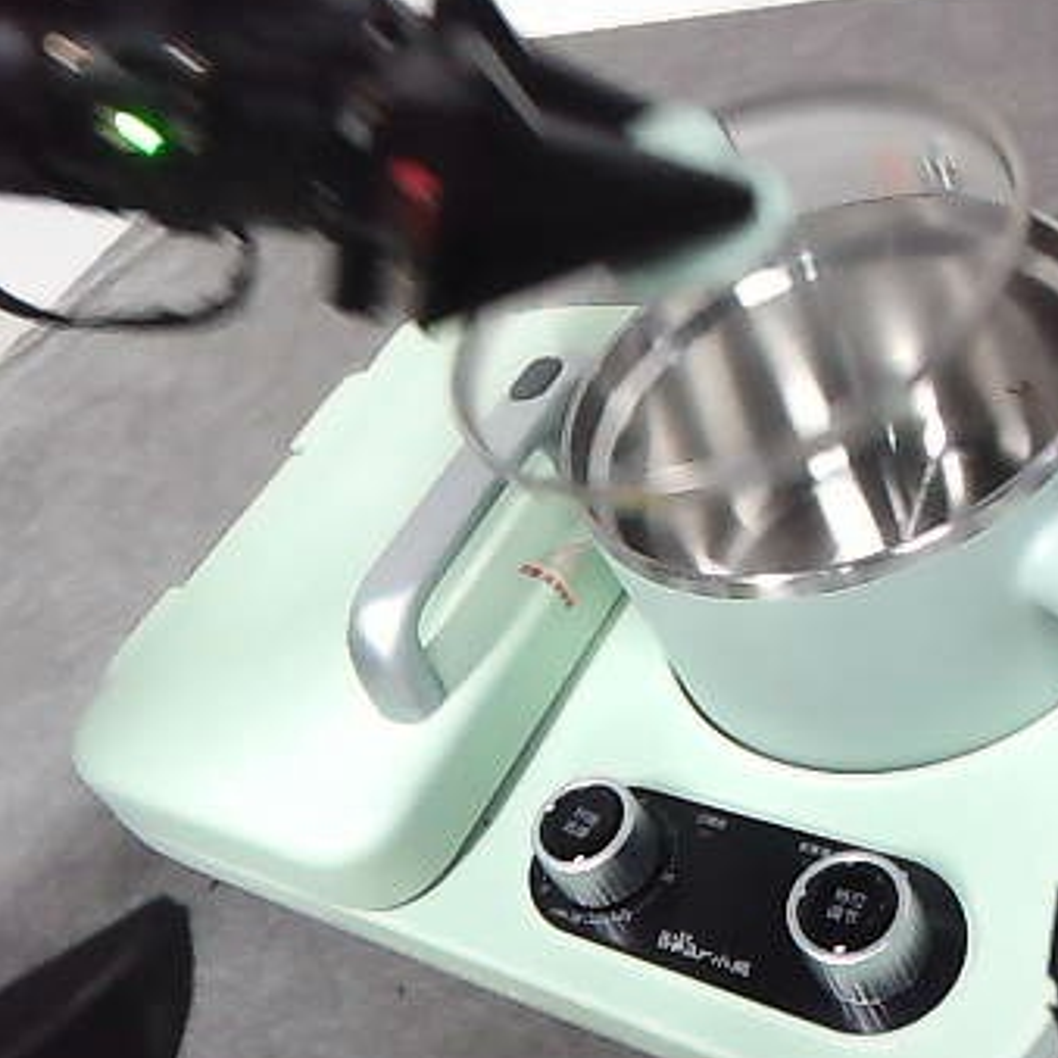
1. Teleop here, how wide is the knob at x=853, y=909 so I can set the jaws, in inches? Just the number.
1.2
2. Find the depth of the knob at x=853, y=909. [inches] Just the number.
13.9
